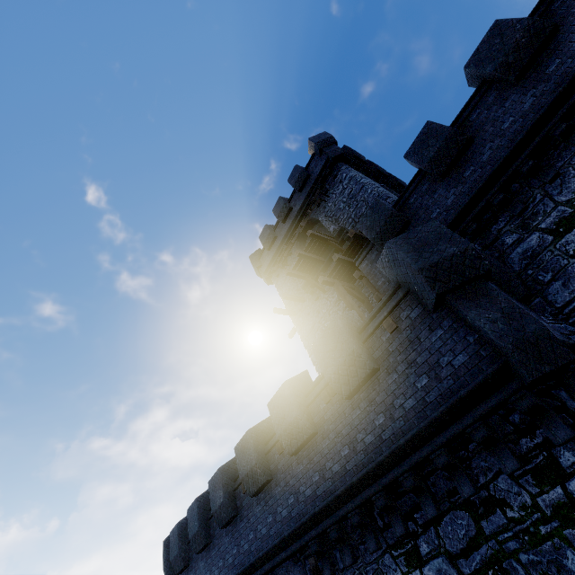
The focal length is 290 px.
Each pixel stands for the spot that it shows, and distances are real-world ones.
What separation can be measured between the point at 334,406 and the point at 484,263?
525 centimetres

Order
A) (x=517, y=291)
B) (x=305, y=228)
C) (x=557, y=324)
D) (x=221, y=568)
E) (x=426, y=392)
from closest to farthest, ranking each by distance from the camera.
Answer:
(x=426, y=392) → (x=557, y=324) → (x=517, y=291) → (x=221, y=568) → (x=305, y=228)

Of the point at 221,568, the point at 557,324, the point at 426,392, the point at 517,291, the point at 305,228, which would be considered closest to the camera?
the point at 426,392

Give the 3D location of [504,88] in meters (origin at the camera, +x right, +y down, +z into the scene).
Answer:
(6.51, -5.97, 8.62)

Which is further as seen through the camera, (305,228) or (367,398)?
(305,228)

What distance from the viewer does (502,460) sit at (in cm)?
514

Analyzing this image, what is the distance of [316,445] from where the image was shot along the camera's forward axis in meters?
8.48

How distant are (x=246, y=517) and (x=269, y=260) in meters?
15.9

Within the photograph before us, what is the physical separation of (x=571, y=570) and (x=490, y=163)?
915cm

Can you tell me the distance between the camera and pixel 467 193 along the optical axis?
895cm

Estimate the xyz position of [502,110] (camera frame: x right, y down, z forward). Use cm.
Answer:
(640, -528, 855)

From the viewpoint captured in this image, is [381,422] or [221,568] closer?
[381,422]

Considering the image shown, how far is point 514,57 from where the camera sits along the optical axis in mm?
8164

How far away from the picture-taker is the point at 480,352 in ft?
17.9

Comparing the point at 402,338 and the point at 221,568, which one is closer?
the point at 402,338

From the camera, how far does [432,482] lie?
20.2 ft

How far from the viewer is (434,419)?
231 inches

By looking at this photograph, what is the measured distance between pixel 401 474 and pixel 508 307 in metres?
4.21

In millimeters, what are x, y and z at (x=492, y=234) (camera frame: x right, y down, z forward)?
(6030, -1544, 8445)

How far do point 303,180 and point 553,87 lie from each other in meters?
13.9

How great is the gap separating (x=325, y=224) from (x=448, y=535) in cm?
1516

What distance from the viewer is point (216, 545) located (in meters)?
12.2

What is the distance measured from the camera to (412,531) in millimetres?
6305
